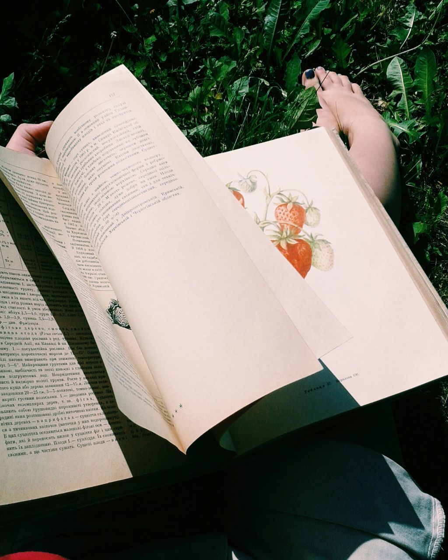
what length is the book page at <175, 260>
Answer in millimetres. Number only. 250
